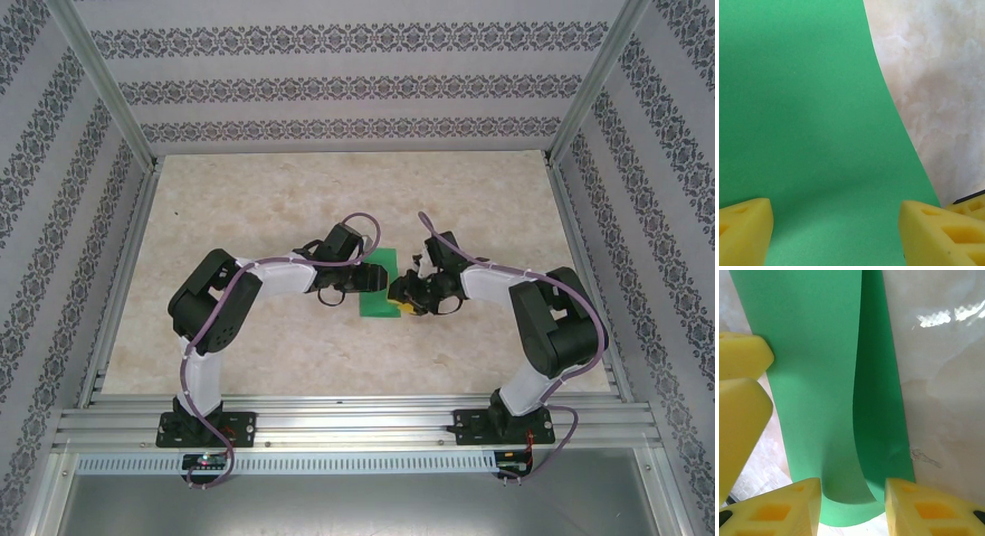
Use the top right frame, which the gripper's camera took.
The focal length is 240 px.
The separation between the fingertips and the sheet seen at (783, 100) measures 4.9 cm.
